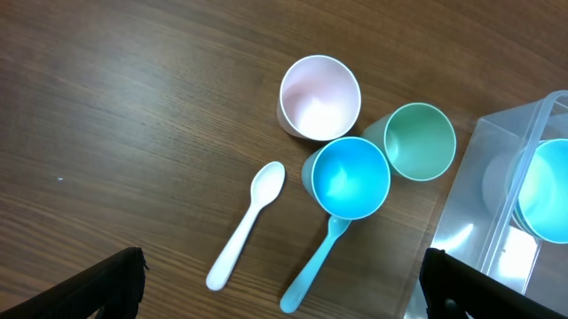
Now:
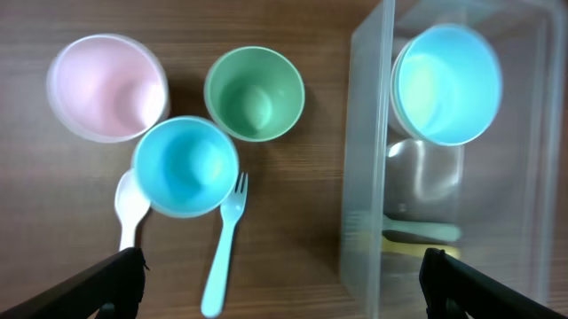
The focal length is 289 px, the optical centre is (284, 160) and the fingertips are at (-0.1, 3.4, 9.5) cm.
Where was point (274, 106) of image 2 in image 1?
[402, 154]
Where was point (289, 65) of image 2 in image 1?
[451, 129]
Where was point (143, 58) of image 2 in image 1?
[351, 85]
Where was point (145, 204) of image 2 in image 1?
[275, 193]
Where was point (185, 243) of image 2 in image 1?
[289, 238]
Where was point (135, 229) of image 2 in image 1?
[259, 210]
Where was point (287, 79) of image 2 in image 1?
[437, 138]
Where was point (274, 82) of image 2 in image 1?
[417, 136]
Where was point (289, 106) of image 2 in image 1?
[427, 160]
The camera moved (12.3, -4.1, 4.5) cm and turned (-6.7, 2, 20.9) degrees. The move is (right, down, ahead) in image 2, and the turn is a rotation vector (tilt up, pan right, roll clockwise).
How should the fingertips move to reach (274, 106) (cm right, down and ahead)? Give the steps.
Same point in image 1: (402, 154)
Lens distortion: small
Without the rotation = (402, 154) rotated by (6.7, -2, -20.9) degrees = (377, 81)
Disparity in x = 377 - 274 = 103 px
Pixels from centre = 377 - 284 = 93 px
Depth = (focal length * move right - pixels from centre * move ahead) / disparity = (289 * 12.3 - 93 * 4.5) / 103 = (3554.7 - 418.5) / 103 = 3136.2 / 103 = 30.4 cm
Right of the camera = (x - centre x) * depth / focal length = (274 - 284) * 30.4 / 289 = -1.1 cm
Down from the camera = (y - centre y) * depth / focal length = (106 - 160) * 30.4 / 289 = -5.7 cm
Offset = (right, down, depth) - fingertips = (-1.1, -5.7, 30.4) - (-0.1, 3.4, 9.5) = (-1.0, -9.1, 20.9) cm
Between the fingers? no
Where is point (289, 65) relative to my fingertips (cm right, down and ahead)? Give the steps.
Same point in image 1: (451, 129)
Lens distortion: small
Without the rotation = (451, 129) rotated by (6.7, -2, -20.9) degrees = (415, 39)
Disparity in x = 415 - 289 = 126 px
Pixels from centre = 415 - 284 = 131 px
Depth = (focal length * move right - pixels from centre * move ahead) / disparity = (289 * 12.3 - 131 * 4.5) / 126 = (3554.7 - 589.5) / 126 = 2965.2 / 126 = 23.5 cm
Right of the camera = (x - centre x) * depth / focal length = (289 - 284) * 23.5 / 289 = 0.4 cm
Down from the camera = (y - centre y) * depth / focal length = (65 - 160) * 23.5 / 289 = -7.7 cm
Offset = (right, down, depth) - fingertips = (0.4, -7.7, 23.5) - (-0.1, 3.4, 9.5) = (0.5, -11.1, 14.0) cm
Between the fingers? no
